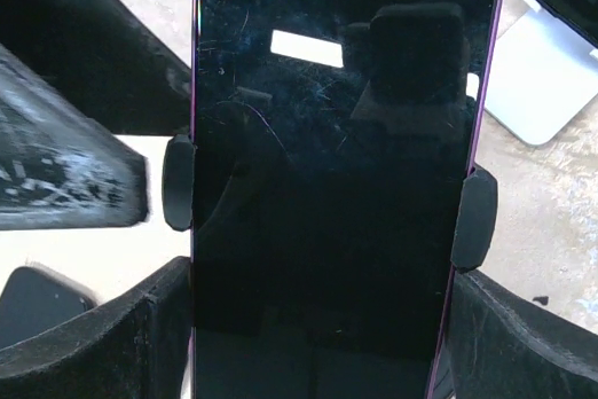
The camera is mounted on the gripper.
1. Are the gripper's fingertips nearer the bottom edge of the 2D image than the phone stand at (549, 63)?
yes
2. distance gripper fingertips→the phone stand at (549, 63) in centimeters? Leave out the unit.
23.2
